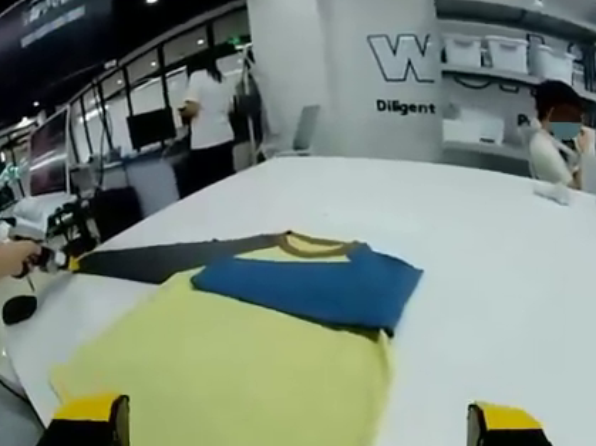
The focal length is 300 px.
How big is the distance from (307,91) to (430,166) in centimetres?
178.4

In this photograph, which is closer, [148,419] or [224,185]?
[148,419]

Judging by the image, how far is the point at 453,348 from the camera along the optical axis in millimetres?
260

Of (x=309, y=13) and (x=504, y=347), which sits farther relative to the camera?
(x=309, y=13)

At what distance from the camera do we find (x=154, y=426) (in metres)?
0.201

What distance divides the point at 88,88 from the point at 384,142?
210.91 inches

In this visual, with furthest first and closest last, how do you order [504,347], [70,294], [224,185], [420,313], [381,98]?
[381,98], [224,185], [70,294], [420,313], [504,347]

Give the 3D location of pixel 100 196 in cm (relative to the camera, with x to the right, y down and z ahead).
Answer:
(-180.3, -30.6, 233.0)

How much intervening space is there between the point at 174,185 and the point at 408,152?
1989 millimetres

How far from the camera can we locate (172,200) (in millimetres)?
2208

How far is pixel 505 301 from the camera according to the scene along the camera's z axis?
0.310 meters

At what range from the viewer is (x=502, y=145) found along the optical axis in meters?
1.697

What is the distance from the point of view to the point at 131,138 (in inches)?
95.46

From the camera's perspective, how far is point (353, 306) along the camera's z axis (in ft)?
1.085

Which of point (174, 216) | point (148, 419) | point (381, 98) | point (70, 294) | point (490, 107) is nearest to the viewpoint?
point (148, 419)

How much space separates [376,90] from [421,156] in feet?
2.359

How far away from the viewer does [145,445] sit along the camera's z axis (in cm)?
18.2

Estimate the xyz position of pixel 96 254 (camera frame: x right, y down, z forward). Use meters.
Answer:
(-0.462, 0.057, 0.574)

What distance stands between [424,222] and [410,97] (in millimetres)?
2243

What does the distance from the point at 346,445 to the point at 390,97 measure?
2.704 metres

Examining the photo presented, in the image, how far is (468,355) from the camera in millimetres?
247

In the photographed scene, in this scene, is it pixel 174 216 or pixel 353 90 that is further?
pixel 353 90

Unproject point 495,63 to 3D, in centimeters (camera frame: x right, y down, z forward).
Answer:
(128.7, -111.8, 146.5)
